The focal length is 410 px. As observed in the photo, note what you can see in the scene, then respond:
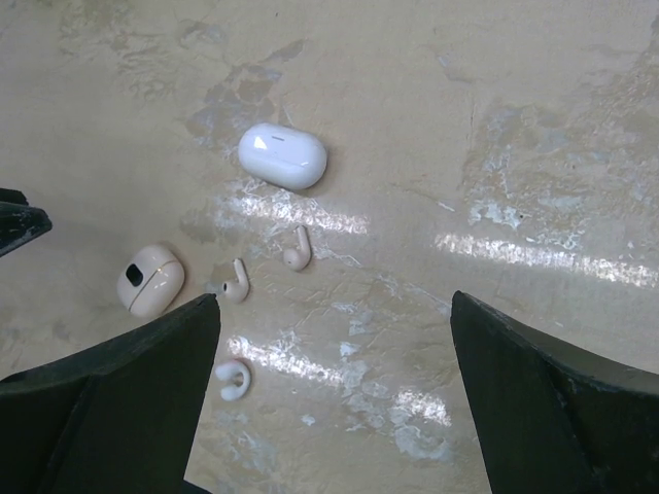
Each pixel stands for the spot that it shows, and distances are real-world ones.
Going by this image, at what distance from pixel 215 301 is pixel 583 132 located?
0.226 m

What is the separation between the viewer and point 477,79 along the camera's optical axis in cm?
25.9

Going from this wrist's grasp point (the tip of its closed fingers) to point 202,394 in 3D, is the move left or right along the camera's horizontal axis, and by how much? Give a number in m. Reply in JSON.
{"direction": "left", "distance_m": 0.042}

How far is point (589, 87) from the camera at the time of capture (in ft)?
0.777

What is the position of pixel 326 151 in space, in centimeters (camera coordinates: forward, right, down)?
(28.6, -0.8, -7.2)

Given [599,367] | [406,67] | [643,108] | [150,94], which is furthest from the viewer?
[150,94]

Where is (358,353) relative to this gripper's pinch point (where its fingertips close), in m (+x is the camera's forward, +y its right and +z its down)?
(0.112, 0.015, 0.047)

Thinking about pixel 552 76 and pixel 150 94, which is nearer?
pixel 552 76

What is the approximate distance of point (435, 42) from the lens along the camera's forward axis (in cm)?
27.1

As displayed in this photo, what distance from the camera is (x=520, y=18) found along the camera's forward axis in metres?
0.255

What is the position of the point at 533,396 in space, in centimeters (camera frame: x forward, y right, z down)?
(8.5, 4.2, 3.0)

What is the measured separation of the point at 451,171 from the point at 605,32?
0.119 meters

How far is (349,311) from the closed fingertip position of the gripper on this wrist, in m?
0.120

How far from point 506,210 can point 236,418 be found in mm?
228

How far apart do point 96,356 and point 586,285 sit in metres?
0.236

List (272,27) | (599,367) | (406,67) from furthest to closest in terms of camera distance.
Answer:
(272,27), (406,67), (599,367)

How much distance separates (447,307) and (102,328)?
278 mm

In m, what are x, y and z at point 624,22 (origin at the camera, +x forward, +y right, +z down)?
(0.235, 0.168, -0.136)

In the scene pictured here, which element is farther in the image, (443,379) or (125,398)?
(443,379)

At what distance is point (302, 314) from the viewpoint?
0.912 feet

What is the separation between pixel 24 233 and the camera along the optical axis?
20.7 centimetres

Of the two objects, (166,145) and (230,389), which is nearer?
(230,389)

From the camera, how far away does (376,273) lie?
26.5cm

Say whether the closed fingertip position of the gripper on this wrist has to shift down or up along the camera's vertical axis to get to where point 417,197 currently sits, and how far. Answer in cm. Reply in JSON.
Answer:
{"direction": "up", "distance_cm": 5.4}

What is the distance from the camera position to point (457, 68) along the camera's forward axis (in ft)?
0.866

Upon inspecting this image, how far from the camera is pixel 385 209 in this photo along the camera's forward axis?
0.879ft

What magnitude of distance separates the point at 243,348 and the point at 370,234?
0.122 metres
